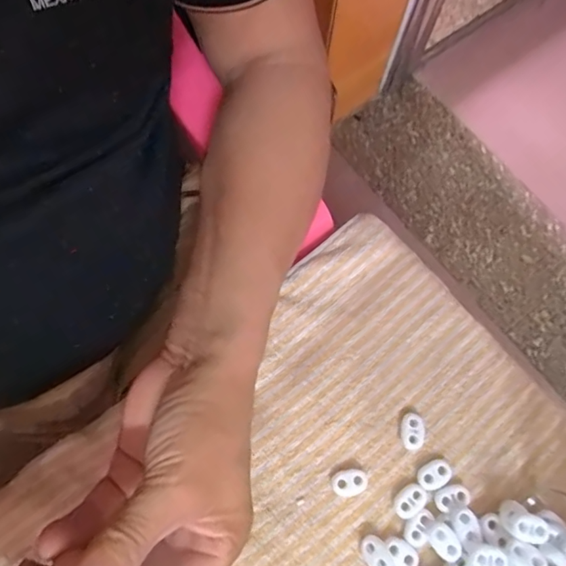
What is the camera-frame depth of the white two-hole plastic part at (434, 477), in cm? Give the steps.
Opposite edges: (419, 484), (450, 465)
Physical size across the view ≈ 2.3 cm
Size in the image = √((450 − 419)² + (484 − 465)²) = 36 px
Focal length ≈ 490 px
Distance from the camera = focal length × physical size / size in the image = 490 × 2.3 / 36 = 31.3 cm
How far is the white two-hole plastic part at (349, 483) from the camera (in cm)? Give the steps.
Opposite edges: (331, 483), (368, 483)
Physical size across the view ≈ 2.3 cm
Size in the image = 368 − 331 = 37 px
Distance from the camera = focal length × physical size / size in the image = 490 × 2.3 / 37 = 30.5 cm
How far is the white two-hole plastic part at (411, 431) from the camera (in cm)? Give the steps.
Opposite edges: (412, 412), (412, 451)
Physical size across the view ≈ 2.6 cm
Size in the image = 451 − 412 = 39 px
Distance from the camera = focal length × physical size / size in the image = 490 × 2.6 / 39 = 32.7 cm
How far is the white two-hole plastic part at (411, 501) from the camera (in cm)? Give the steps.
Opposite edges: (396, 514), (423, 488)
Physical size across the view ≈ 2.3 cm
Size in the image = √((423 − 396)² + (514 − 488)²) = 37 px
Distance from the camera = focal length × physical size / size in the image = 490 × 2.3 / 37 = 30.5 cm
